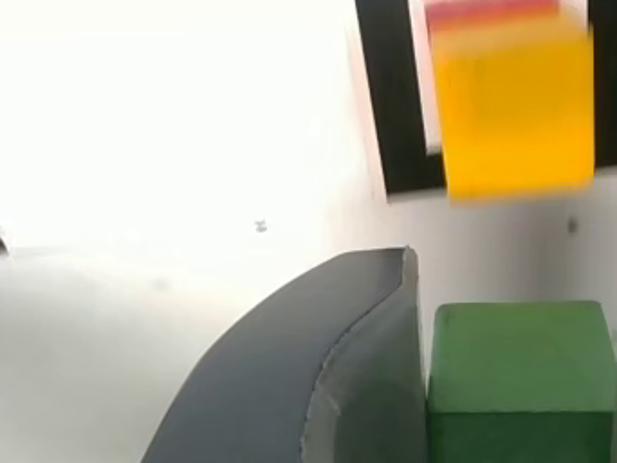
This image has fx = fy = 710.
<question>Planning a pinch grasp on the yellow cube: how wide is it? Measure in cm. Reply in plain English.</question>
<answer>I'd put it at 3.9 cm.</answer>
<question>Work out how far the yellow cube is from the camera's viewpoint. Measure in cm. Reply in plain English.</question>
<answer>About 18.1 cm from the camera.</answer>
